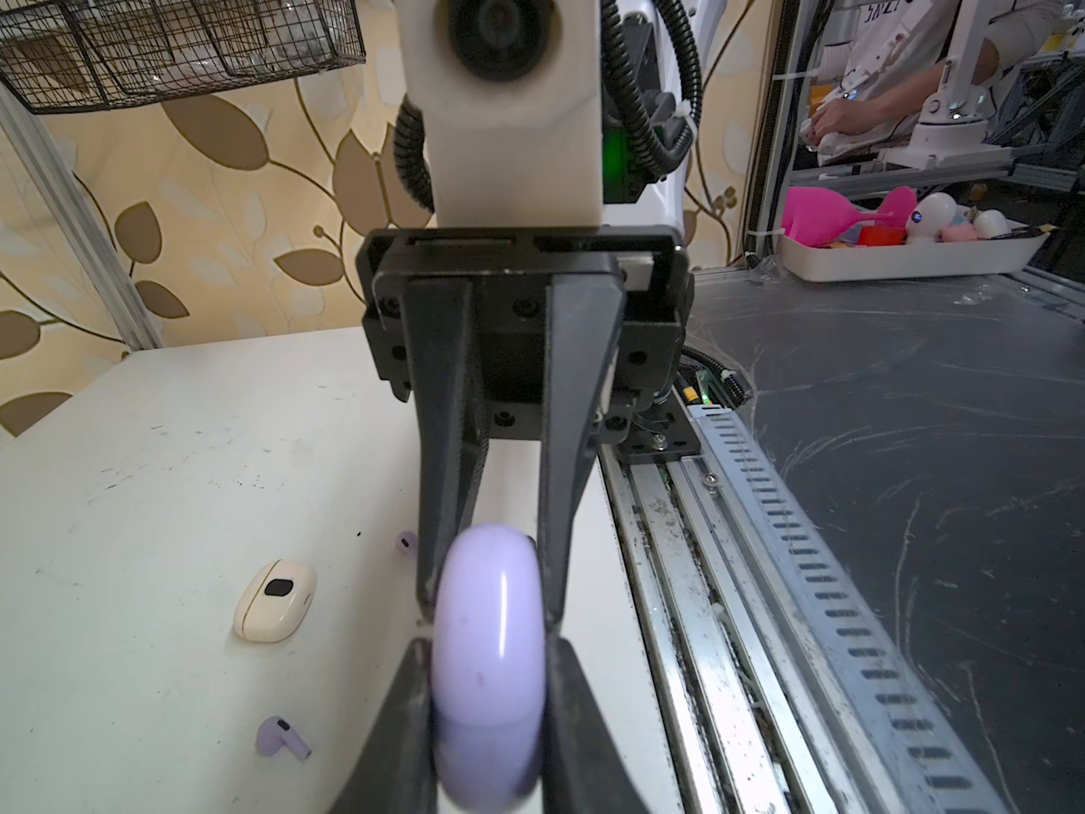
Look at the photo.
Check whether the width of the cream oval plastic charging case at 277,597 is under 3.7 in. -> yes
Guess how far the cream oval plastic charging case at 277,597 is from the lens. [inches] -> 12 in
What's the camera's distance to the round lilac case at 489,625 in inches? -> 3 in
